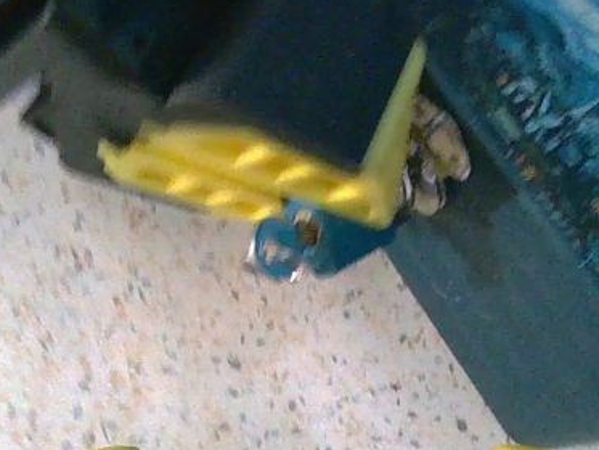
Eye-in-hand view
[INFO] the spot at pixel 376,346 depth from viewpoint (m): 0.192
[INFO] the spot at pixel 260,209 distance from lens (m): 0.147
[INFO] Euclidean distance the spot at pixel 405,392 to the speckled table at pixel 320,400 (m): 0.026
